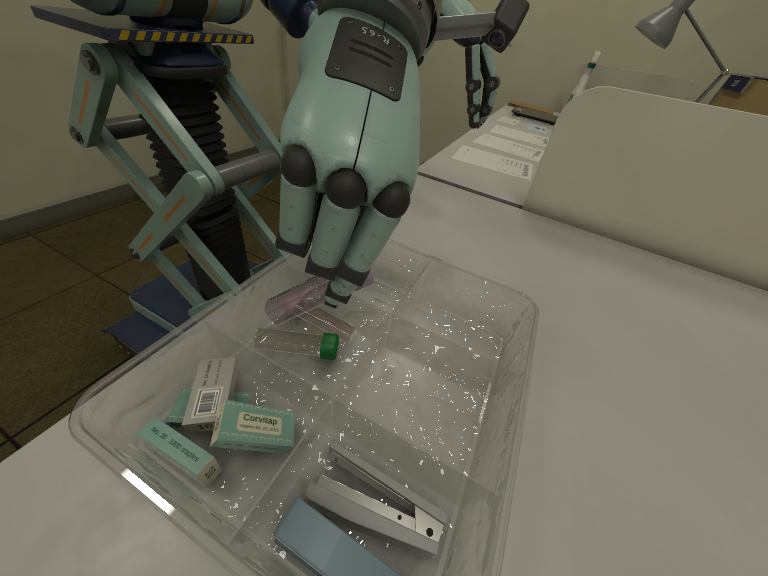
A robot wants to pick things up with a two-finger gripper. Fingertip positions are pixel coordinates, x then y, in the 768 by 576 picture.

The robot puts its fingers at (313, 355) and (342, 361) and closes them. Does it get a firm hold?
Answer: Yes

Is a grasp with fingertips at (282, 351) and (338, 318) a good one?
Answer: No

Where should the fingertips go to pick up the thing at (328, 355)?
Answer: [[310, 351], [348, 355]]

